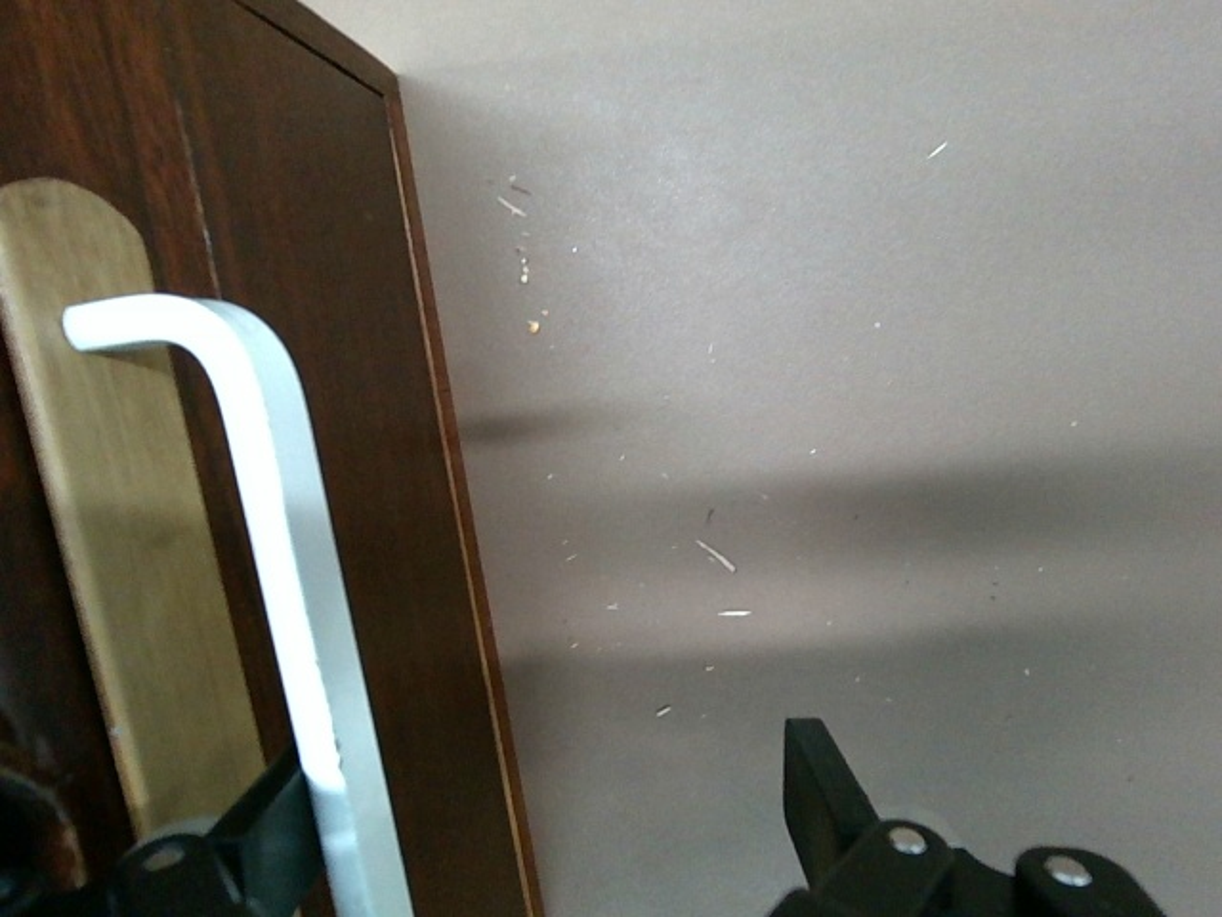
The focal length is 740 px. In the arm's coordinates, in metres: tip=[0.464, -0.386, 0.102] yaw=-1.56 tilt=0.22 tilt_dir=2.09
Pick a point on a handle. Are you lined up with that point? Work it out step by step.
Handle: pixel (289, 574)
Spot straight below the gripper: (646, 579)
Gap right in the image ≈ -0.036 m
Gap up in the image ≈ 0.052 m
Image right, in the arm's axes = (cos(yaw), sin(yaw)) = (cos(-1.56), sin(-1.56)) = (0.011, -1.000)
Image up, in the arm's axes = (-sin(yaw), cos(yaw)) = (1.000, 0.011)
Move = gap right * image right + gap up * image up = -0.036 * (0.011, -1.000) + 0.052 * (1.000, 0.011) = (0.052, 0.037) m
Goal = tip + move = (0.464, -0.386) + (0.052, 0.037) = (0.516, -0.349) m
Distance to move = sqrt(0.052^2 + 0.037^2) = 0.064 m
Lined up (within 0.02 m)? 0.064 >= 0.02, so no
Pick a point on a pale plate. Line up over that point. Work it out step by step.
Pale plate: pixel (98, 478)
Spot straight below the gripper: (646, 579)
Gap right in the image ≈ -0.070 m
Gap up in the image ≈ 0.069 m
Image right, in the arm's axes = (cos(yaw), sin(yaw)) = (cos(-1.56), sin(-1.56)) = (0.011, -1.000)
Image up, in the arm's axes = (-sin(yaw), cos(yaw)) = (1.000, 0.011)
Move = gap right * image right + gap up * image up = -0.070 * (0.011, -1.000) + 0.069 * (1.000, 0.011) = (0.068, 0.071) m
Goal = tip + move = (0.464, -0.386) + (0.068, 0.071) = (0.532, -0.315) m
Distance to move = sqrt(0.068^2 + 0.071^2) = 0.098 m
Already lined up (within 0.02 m)? 0.098 >= 0.02, so no
